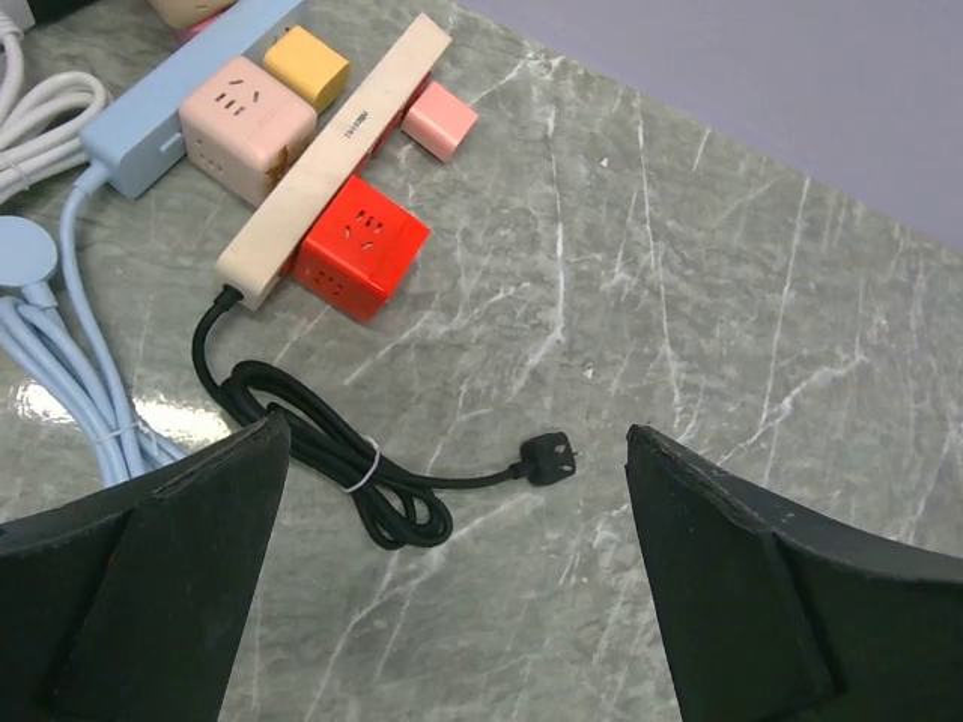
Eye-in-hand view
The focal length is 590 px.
Query: If the end effector travels 30 centimetres straight along where it's pointed, does it stop short of the red cube socket at (x=358, y=248)? Yes or no?
Result: no
Query: How far from the tips of my gripper is the cream power strip at (x=337, y=149)? Tell me briefly.
Result: Estimated at 27.4 centimetres.
Query: Looking at the image, is the red cube socket at (x=358, y=248) situated on the gripper's left or right? Tell me briefly.
Result: I'd say left.
